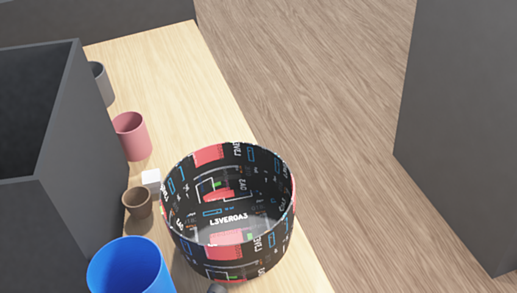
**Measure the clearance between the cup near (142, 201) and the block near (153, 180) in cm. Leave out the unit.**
1.4

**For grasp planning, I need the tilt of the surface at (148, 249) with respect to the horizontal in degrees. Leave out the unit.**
90

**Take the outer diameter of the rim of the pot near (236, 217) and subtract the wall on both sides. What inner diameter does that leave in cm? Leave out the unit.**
20.9

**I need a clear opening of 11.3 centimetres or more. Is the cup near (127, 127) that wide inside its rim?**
no

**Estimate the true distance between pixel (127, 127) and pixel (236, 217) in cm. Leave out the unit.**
31.7

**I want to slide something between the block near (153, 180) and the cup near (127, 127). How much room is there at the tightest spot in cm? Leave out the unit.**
6.5

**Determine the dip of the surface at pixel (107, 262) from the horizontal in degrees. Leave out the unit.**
90

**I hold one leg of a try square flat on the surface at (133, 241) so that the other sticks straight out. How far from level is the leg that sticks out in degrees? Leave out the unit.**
0

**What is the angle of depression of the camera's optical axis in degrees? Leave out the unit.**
44

